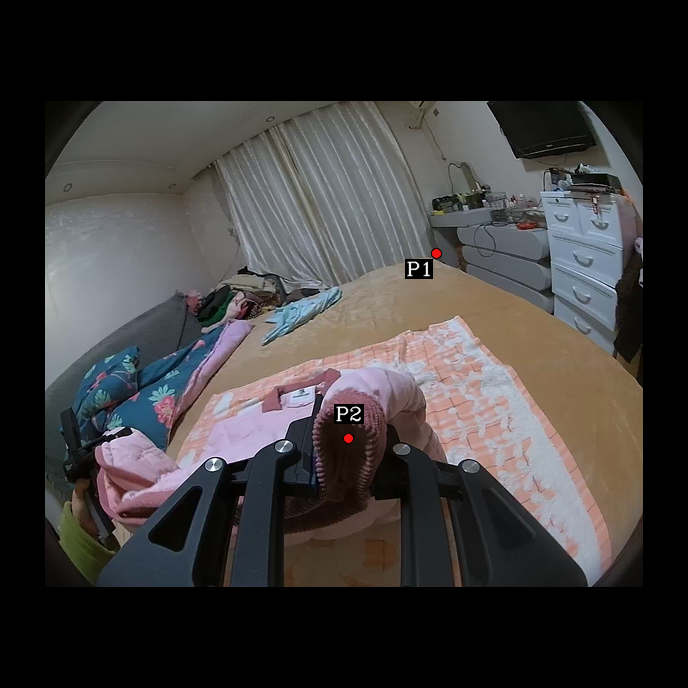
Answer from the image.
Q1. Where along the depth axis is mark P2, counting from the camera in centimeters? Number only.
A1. 7.2

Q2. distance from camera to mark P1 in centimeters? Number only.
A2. 251.6

